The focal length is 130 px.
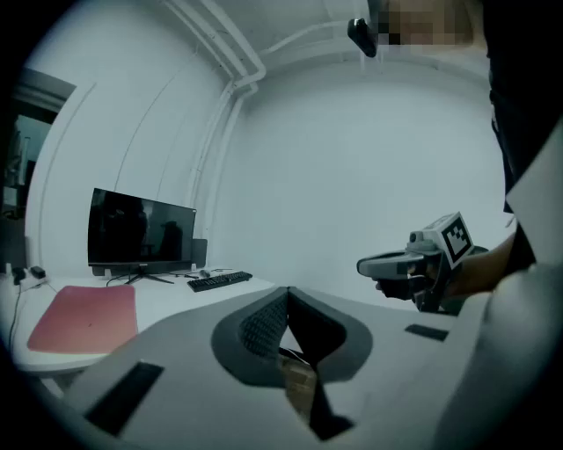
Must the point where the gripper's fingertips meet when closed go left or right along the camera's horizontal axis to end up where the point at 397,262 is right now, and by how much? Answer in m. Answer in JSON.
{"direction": "right", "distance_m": 0.151}

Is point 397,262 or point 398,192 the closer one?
point 397,262

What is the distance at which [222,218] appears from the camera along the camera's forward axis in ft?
4.092

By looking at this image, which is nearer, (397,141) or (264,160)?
(397,141)

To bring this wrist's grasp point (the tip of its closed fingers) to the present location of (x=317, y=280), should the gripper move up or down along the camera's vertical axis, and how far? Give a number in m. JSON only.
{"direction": "down", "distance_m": 0.341}

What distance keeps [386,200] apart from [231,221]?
1.286 m

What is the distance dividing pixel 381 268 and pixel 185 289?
34.38 inches

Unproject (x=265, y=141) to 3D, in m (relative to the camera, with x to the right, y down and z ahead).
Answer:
(-0.186, -0.829, 1.204)

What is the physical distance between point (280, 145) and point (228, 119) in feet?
2.454

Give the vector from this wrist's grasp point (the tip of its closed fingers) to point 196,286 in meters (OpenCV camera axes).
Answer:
(-0.498, 0.306, 0.517)

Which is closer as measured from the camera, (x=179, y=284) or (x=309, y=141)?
(x=179, y=284)

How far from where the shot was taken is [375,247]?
721mm

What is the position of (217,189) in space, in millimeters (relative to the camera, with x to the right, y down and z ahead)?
(-624, -322, 1161)

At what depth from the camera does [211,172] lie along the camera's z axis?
44.36 inches

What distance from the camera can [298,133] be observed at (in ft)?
3.436

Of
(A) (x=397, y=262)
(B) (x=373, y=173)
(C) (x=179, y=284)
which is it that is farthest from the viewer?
(B) (x=373, y=173)

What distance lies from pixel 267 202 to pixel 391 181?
0.923 m

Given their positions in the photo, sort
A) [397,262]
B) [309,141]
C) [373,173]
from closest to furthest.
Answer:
[397,262] → [373,173] → [309,141]

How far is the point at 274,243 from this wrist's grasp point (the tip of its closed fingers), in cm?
92.3

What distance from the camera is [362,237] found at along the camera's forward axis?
0.761 metres

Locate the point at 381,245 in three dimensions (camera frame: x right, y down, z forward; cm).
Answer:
(60.0, 13.8, 70.4)

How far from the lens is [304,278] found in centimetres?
88.6

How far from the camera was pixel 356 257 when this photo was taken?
2.504 ft

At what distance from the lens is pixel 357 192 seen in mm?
802

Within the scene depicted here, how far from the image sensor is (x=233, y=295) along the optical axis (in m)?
0.669

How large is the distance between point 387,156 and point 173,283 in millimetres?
1609

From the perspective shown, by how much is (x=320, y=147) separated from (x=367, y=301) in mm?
1152
